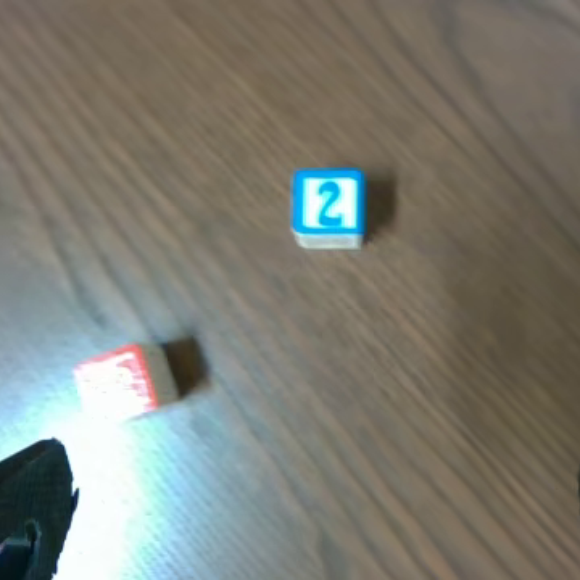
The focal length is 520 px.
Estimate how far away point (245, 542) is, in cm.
24.2
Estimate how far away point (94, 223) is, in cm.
26.7
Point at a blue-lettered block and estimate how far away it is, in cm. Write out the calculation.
Position in the image: (327, 218)
Edge pixels: (294, 209), (364, 209)
Size in the image = 364 - 294 = 70 px
Real size: about 3.1 cm
Distance = focal length * real size / size in the image = 520 * 3.1 / 70 = 23.0 cm
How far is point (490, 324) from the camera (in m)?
0.250
